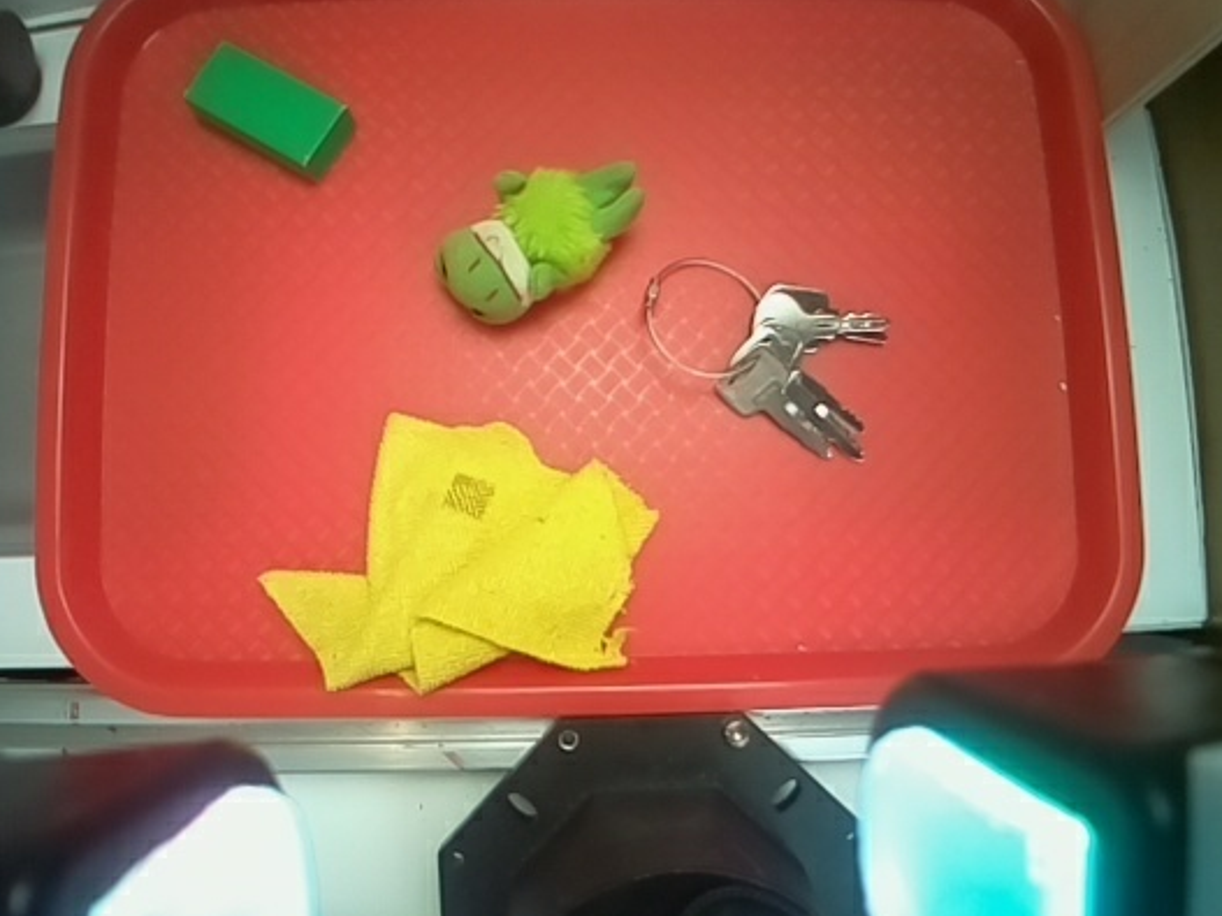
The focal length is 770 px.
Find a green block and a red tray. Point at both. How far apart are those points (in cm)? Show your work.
Green block: pixel (265, 110), depth ≈ 27.8 cm
Red tray: pixel (587, 680), depth ≈ 26.3 cm
Offset across the image ≈ 24.2 cm
Depth offset = 27.8 - 26.3 = 1.5 cm
Total distance = √(offset across the image² + depth offset²) = √(24.2² + 1.5²) = 24.2 cm
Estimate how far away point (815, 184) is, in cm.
28.9
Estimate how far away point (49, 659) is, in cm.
28.1
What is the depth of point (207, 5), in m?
0.293
